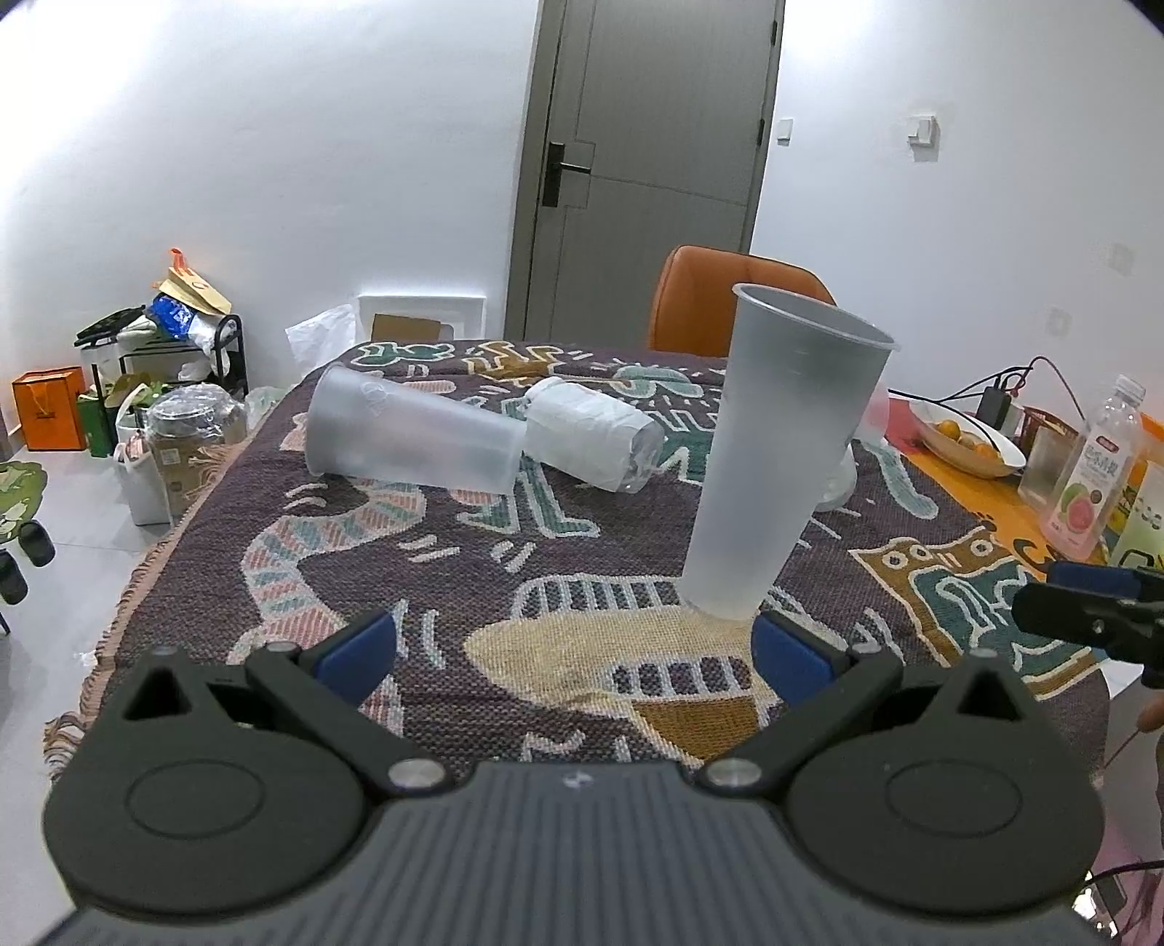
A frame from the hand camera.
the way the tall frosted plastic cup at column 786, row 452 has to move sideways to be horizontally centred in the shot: left.
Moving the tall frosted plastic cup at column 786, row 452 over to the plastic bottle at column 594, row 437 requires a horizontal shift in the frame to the left.
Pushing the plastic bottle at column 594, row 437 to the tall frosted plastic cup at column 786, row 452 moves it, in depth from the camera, closer
